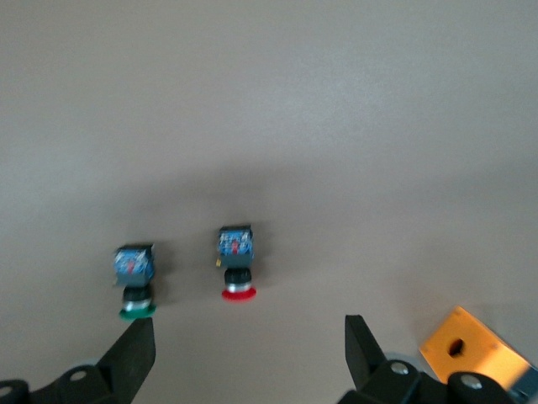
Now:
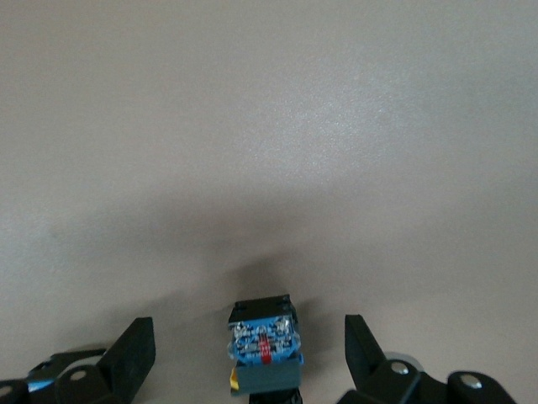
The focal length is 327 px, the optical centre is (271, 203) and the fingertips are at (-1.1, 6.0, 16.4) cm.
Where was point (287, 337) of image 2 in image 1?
[246, 243]
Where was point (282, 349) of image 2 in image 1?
[243, 248]
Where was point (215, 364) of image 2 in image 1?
[209, 254]
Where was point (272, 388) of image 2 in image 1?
[236, 266]
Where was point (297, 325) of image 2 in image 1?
[251, 237]
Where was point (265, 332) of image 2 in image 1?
[235, 239]
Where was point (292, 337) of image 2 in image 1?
[248, 243]
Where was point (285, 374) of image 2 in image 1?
[243, 260]
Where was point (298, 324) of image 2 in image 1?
[253, 238]
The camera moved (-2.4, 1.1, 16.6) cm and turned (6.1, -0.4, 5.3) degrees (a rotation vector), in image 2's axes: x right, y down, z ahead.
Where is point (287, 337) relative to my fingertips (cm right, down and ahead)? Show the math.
Match in image 1: (246, 243)
Lens distortion: small
Corrected for the turn = (246, 243) rotated by (-6.1, 0.4, -5.3) degrees = (253, 281)
Disparity in y = 281 − 337 = -56 px
Pixels from centre = 281 − 203 = 78 px
Depth = (focal length × move down − pixels from centre × move ahead) ÷ disparity = (327 × 1.1 − 78 × 16.6) ÷ (-56) = (359.7 − 1294.8) ÷ (-56) = -935.1 ÷ (-56) = 16.7 cm
Right of the camera = (x − centre x) × depth ÷ focal length = (287 − 271) × 16.7 ÷ 327 = 0.8 cm
Down from the camera = (y − centre y) × depth ÷ focal length = (337 − 203) × 16.7 ÷ 327 = 6.8 cm
From the fingertips = (right, down, depth) − fingertips = (0.8, 6.8, 16.7) − (-1.1, 6.0, 16.4) = (1.9, 0.8, 0.3) cm
Between the fingers? yes
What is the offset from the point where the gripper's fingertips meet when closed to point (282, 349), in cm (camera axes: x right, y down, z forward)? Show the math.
Match in image 1: (243, 248)
Lens distortion: small
Corrected for the turn = (243, 248) rotated by (-6.1, 0.4, -5.3) degrees = (251, 286)
Disparity in y = 286 − 349 = -63 px
Pixels from centre = 286 − 203 = 83 px
Depth = (focal length × move down − pixels from centre × move ahead) ÷ disparity = (327 × 1.1 − 83 × 16.6) ÷ (-63) = (359.7 − 1377.8) ÷ (-63) = -1018.1 ÷ (-63) = 16.2 cm
Right of the camera = (x − centre x) × depth ÷ focal length = (282 − 271) × 16.2 ÷ 327 = 0.5 cm
Down from the camera = (y − centre y) × depth ÷ focal length = (349 − 203) × 16.2 ÷ 327 = 7.2 cm
From the fingertips = (right, down, depth) − fingertips = (0.5, 7.2, 16.2) − (-1.1, 6.0, 16.4) = (1.6, 1.2, -0.2) cm
Between the fingers? maybe
